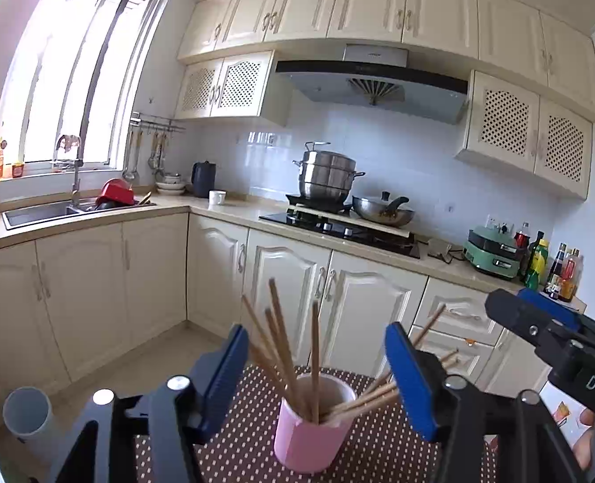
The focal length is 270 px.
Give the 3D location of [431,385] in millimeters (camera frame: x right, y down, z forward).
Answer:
(43, 47, 72)

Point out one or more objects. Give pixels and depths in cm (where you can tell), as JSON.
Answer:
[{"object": "sink", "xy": [43, 214]}, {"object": "pale cylinder", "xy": [29, 415]}, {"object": "brown polka-dot cloth", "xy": [242, 477], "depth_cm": 20.9}, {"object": "pink cup", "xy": [309, 437], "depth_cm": 20.9}]

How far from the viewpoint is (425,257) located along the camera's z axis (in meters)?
1.046

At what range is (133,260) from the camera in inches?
39.74

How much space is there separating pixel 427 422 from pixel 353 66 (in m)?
1.261

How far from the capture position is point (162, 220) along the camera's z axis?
3.695ft

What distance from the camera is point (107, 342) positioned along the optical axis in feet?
2.993

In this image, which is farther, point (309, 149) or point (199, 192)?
point (199, 192)

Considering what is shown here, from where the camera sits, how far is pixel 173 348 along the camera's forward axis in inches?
48.32

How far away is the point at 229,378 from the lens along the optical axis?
89 mm

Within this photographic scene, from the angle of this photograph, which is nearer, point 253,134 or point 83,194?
point 83,194

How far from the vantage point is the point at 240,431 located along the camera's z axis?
278mm

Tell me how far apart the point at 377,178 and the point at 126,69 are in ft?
5.565

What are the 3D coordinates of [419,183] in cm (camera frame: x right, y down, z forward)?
(66.3, -32.5, 136.1)

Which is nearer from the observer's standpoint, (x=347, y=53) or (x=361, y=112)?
(x=347, y=53)

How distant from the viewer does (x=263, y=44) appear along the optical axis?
1210 mm

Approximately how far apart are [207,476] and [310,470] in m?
0.117

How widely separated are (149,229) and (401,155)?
4.336ft
